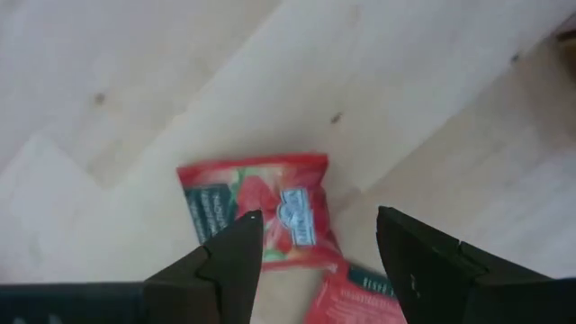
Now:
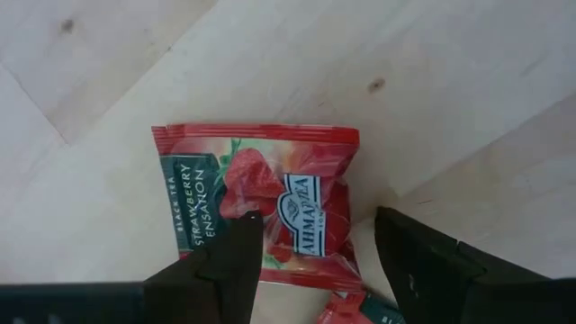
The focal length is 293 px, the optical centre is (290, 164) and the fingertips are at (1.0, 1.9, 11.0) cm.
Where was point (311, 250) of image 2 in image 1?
[305, 241]
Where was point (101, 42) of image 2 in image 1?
[127, 108]
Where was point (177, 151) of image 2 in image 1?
[197, 184]
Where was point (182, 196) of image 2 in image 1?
[203, 217]
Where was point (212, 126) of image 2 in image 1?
[222, 162]
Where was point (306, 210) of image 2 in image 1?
[298, 213]
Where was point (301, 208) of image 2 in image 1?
[294, 212]
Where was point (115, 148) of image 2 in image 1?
[145, 187]
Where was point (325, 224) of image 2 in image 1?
[313, 221]
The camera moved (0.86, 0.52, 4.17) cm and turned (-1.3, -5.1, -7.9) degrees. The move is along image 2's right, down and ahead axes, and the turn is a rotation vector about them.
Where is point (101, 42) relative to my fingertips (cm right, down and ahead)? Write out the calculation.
Same point in image 1: (127, 108)
Lens distortion: small
With the camera's turn undone = (127, 108) rotated by (1.3, 5.1, 7.9) degrees = (168, 84)
Shift in x = 168 - 101 = 67 px
Pixels from centre = 168 - 290 = -122 px
Depth = (focal length * move right - pixels from centre * move ahead) / shift = (293 * 0.86 - (-122) * 4.17) / 67 = (251.98 - (-508.74)) / 67 = 760.72 / 67 = 11.4 cm
Right of the camera: about -7.5 cm
Down from the camera: about -4.8 cm
From the fingertips = (right, down, depth) - fingertips = (-7.5, -4.8, 11.4) - (1.0, 1.9, 11.0) = (-8.5, -6.7, 0.4) cm
If I closed now, would that point be between the fingertips? no
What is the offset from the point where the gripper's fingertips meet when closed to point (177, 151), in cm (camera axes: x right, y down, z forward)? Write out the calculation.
Same point in image 1: (197, 184)
Lens distortion: small
With the camera's turn undone = (197, 184) rotated by (1.3, 5.1, 7.9) degrees = (224, 166)
Shift in x = 224 - 177 = 47 px
Pixels from centre = 224 - 290 = -66 px
Depth = (focal length * move right - pixels from centre * move ahead) / shift = (293 * 0.86 - (-66) * 4.17) / 47 = (251.98 - (-275.22)) / 47 = 527.2 / 47 = 11.2 cm
Right of the camera = (x - centre x) * depth / focal length = (177 - 290) * 11.2 / 293 = -4.3 cm
Down from the camera = (y - centre y) * depth / focal length = (151 - 164) * 11.2 / 293 = -0.5 cm
From the fingertips = (right, down, depth) - fingertips = (-4.3, -0.5, 11.2) - (1.0, 1.9, 11.0) = (-5.3, -2.4, 0.2) cm
If I closed now, would that point be between the fingertips? no
